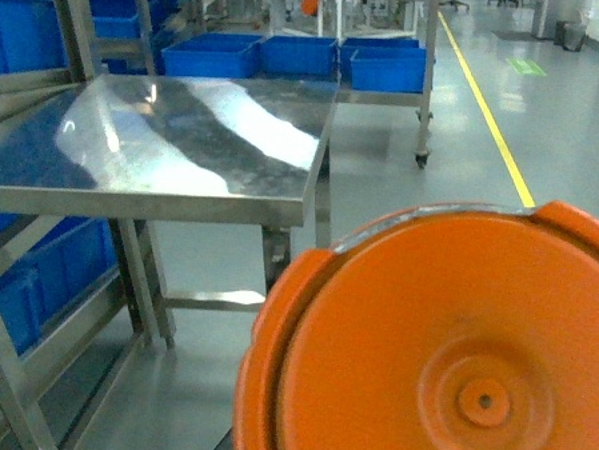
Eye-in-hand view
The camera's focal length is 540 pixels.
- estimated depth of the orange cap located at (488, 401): 73 millimeters
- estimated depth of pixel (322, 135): 904 millimeters
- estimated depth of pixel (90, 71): 1235 millimeters
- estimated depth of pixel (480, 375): 75 millimeters
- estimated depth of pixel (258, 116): 994 millimeters
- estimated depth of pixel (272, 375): 75 millimeters
